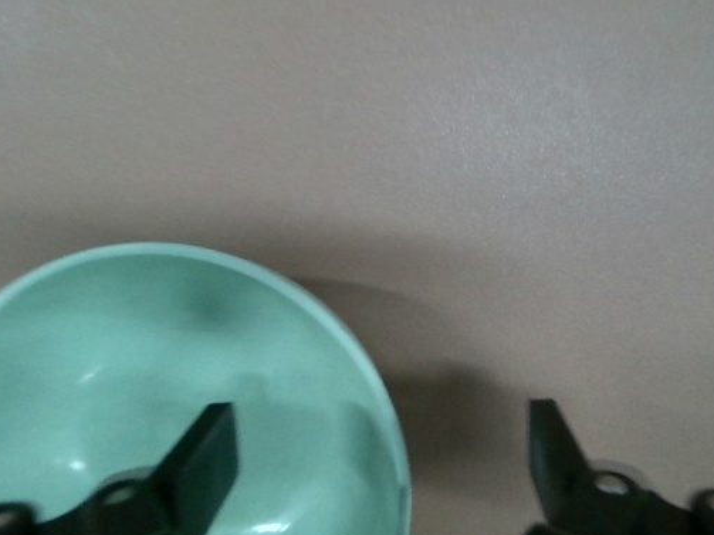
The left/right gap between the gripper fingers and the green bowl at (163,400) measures 7.9 centimeters left.
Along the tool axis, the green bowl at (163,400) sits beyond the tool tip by 2.7 centimeters.
